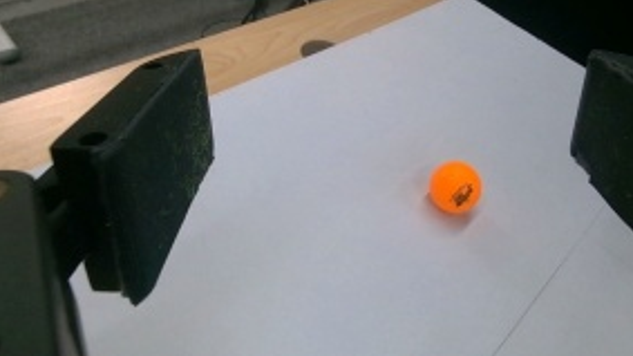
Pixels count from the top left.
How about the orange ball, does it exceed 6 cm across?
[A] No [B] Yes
[A] No
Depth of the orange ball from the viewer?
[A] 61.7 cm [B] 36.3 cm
[B] 36.3 cm
